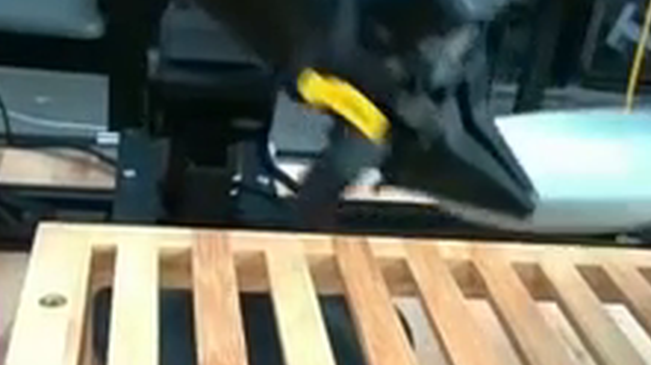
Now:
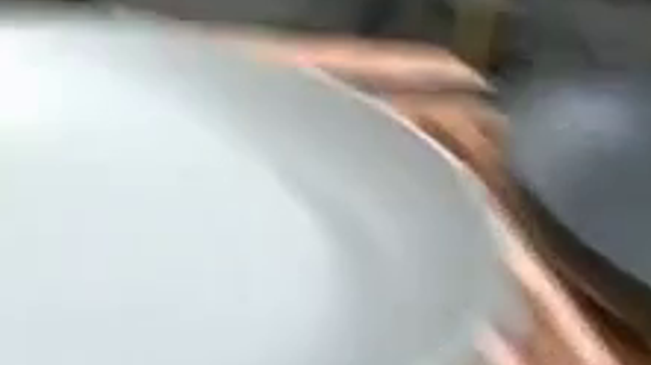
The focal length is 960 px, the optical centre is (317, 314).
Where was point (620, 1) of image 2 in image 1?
out of view
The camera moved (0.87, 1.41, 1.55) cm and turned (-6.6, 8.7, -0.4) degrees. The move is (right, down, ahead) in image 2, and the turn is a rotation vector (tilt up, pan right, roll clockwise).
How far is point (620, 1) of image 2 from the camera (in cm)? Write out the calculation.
Match in image 1: out of view, so can't triangulate
Estimated depth ≈ 346.6 cm
